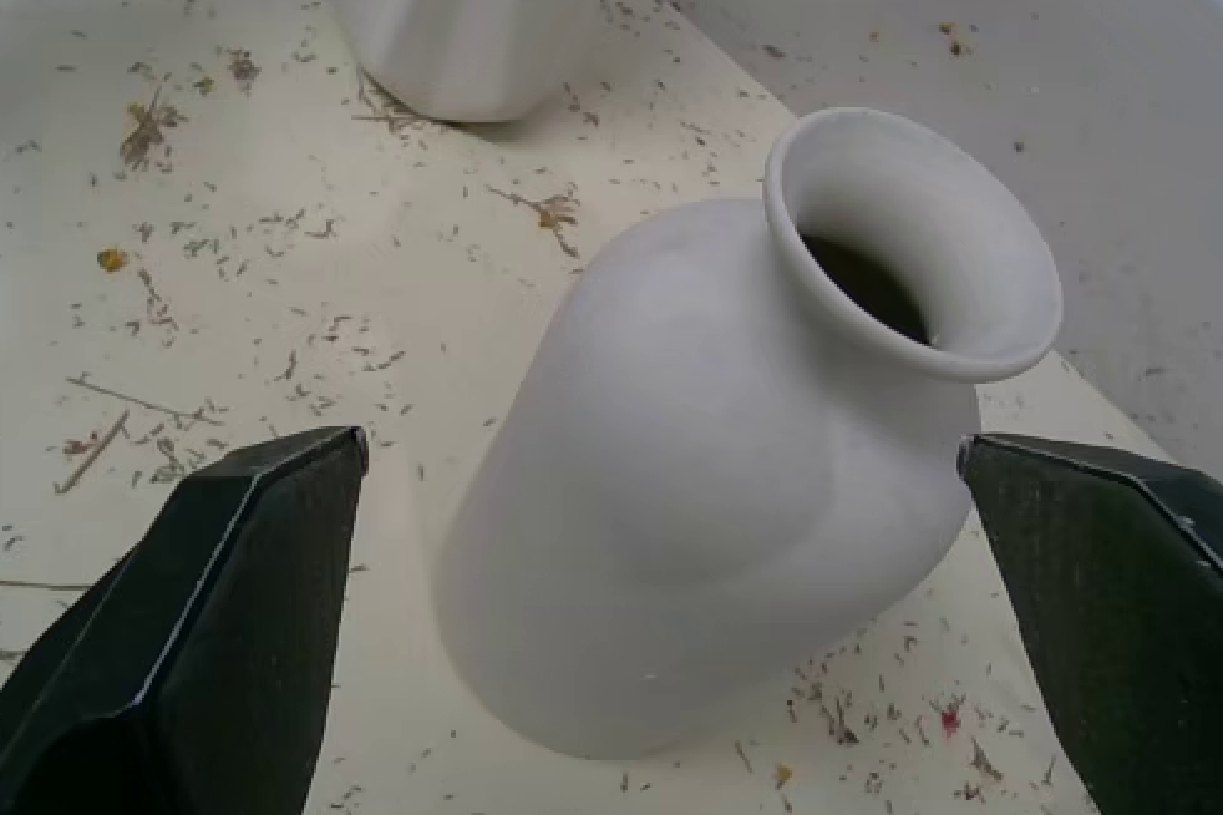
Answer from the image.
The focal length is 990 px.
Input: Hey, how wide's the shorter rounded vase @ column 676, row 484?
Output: Roughly 71 mm.
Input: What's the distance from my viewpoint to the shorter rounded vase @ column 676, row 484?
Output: Approximately 137 mm.
